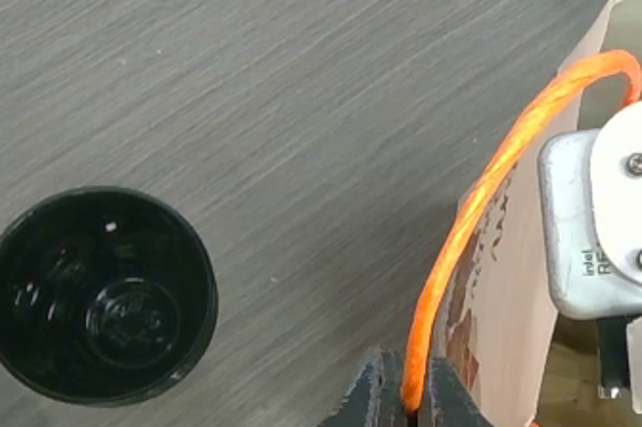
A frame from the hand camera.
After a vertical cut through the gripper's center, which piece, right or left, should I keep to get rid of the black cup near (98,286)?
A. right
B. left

A.

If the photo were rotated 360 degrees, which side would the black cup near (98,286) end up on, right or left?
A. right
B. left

B.

